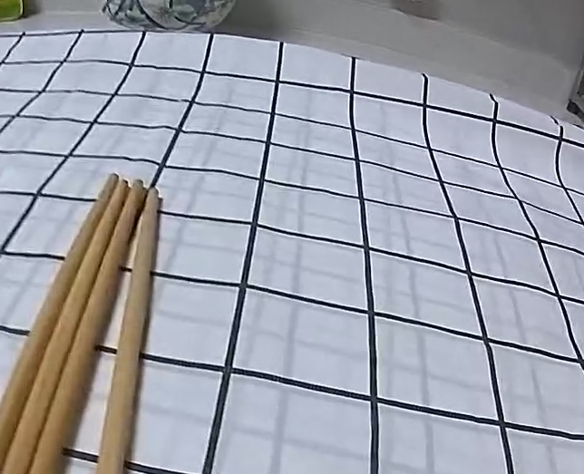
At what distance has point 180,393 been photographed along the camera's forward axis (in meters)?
0.15

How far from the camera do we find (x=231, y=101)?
1.074ft

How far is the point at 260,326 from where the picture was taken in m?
0.18

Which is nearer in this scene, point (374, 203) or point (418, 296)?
point (418, 296)

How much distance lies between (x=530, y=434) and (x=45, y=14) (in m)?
0.53

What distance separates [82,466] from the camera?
0.13 m

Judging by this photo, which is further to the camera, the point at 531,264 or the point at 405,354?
the point at 531,264

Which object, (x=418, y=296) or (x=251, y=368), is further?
(x=418, y=296)

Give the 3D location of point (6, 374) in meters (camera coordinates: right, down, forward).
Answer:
(-0.085, 0.039, 0.147)

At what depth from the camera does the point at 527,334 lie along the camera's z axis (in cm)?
21.0

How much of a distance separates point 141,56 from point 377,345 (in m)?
0.26

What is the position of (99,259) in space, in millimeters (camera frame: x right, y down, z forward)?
(-68, 7, 191)

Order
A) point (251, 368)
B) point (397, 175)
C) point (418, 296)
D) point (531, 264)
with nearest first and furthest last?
1. point (251, 368)
2. point (418, 296)
3. point (531, 264)
4. point (397, 175)

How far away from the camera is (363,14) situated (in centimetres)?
49.2

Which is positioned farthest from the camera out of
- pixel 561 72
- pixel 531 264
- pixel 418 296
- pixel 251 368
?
pixel 561 72

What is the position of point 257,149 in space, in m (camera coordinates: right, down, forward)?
(-0.016, -0.045, 0.284)

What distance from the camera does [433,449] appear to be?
15.7cm

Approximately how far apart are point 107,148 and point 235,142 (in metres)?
0.07

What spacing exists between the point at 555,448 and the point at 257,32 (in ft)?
1.36

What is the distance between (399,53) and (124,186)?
358 mm

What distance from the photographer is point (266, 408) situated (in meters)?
0.16

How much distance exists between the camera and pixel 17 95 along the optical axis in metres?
0.31

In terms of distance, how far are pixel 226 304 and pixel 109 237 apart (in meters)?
0.05
